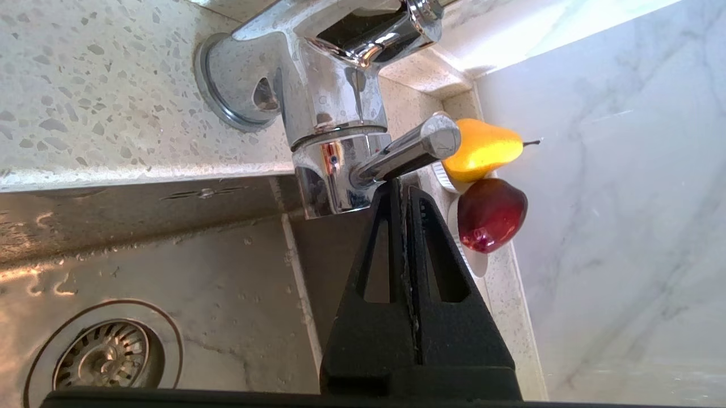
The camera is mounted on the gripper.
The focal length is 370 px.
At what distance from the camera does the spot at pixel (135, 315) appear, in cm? The depth is 33 cm.
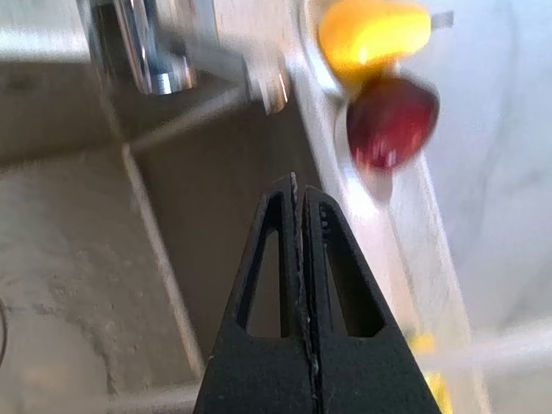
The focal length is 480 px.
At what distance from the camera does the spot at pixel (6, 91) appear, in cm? The depth is 23 cm.
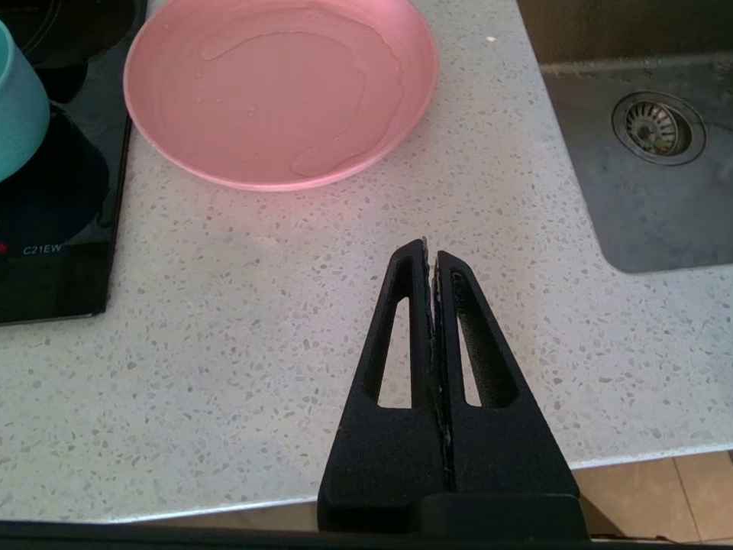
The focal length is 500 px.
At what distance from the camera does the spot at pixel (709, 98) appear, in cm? The depth is 64 cm.
